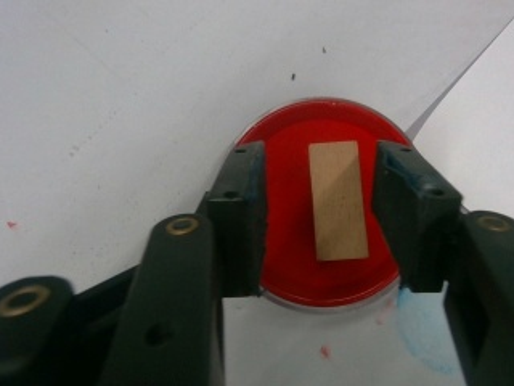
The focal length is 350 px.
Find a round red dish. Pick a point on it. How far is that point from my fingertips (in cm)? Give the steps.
Where the fingertips would meet: at (317, 178), depth ~ 10.8 cm
Round red dish: at (312, 283), depth ~ 12.4 cm
Ahead = object depth - fingertip depth = 12.4 - 10.8 = 1.6 cm
Right of the fingertips ~ -0.1 cm
Down from the fingertips ~ 3.7 cm
Straight-line distance = sqrt(ahead**2 + right**2 + down**2) = sqrt(1.6**2 + (-0.1)**2 + 3.7**2) = 4.0 cm
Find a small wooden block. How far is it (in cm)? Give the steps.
Pixel: (333, 156)
Opposite edges: (334, 142), (343, 259)
Span in the image = sqrt((343 - 334)**2 + (259 - 142)**2) = 117 px
True span ~ 3.9 cm
Distance = focal length * true span / span in the image = 350 * 3.9 / 117 = 11.7 cm
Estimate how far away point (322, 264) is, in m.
0.124
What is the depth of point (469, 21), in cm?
15.2
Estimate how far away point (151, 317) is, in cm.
5.3
